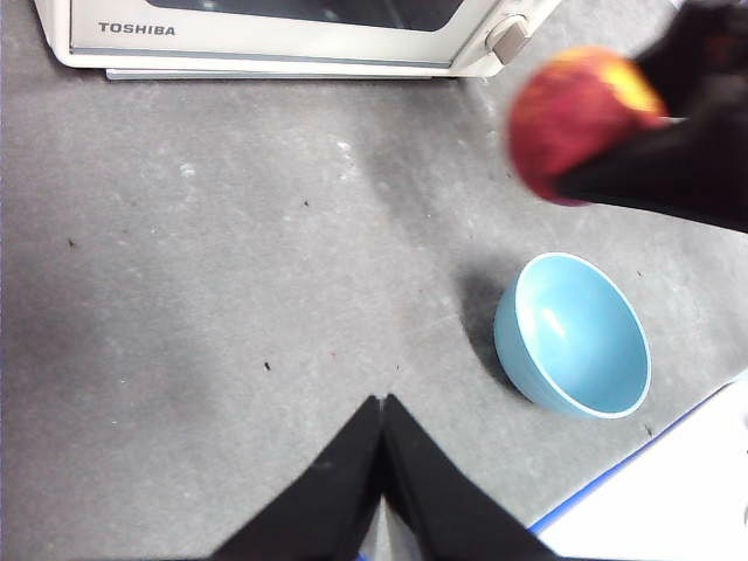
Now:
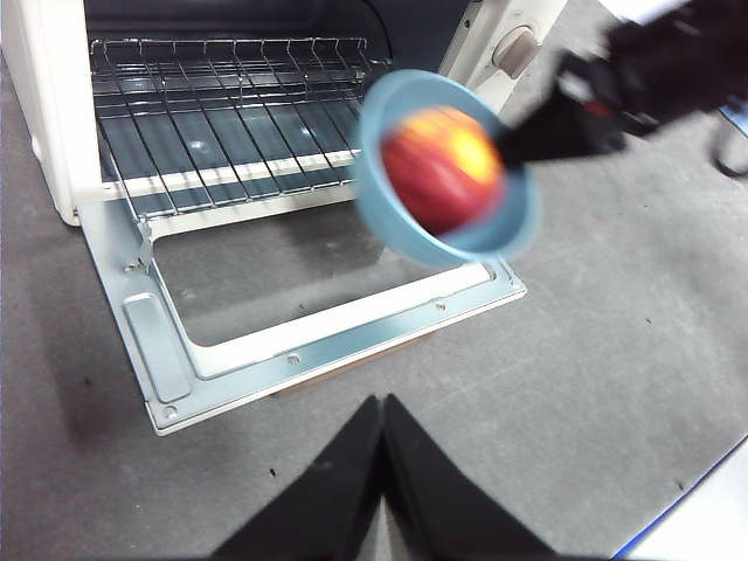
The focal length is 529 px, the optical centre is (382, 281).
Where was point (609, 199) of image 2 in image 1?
hidden
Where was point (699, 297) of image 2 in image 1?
[687, 259]
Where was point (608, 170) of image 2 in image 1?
hidden
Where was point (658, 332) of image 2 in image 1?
[647, 286]
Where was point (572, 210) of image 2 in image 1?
hidden
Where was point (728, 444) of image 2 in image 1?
[695, 400]
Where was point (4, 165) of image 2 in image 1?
out of view
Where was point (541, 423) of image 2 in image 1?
hidden
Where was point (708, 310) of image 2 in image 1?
[693, 272]
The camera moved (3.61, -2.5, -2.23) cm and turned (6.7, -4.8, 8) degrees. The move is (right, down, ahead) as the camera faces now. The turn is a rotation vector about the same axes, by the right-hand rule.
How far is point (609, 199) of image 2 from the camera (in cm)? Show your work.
In image 1: hidden, so can't triangulate
Depth ≈ 63.4 cm
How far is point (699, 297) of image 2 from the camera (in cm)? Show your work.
In image 1: (687, 259)
Lens distortion: small
Corrected for the turn = (687, 259) rotated by (-6.7, 4.8, -8) degrees = (746, 274)
Parallax in x = 746 − 699 = 47 px
Pixels from centre = 746 − 382 = 364 px
Depth = (focal length × move right − pixels from centre × move ahead) ÷ parallax = (529 × 3.61 − 364 × (-2.23)) ÷ 47 = (1909.69 − (-811.72)) ÷ 47 = 2721.41 ÷ 47 = 57.9 cm
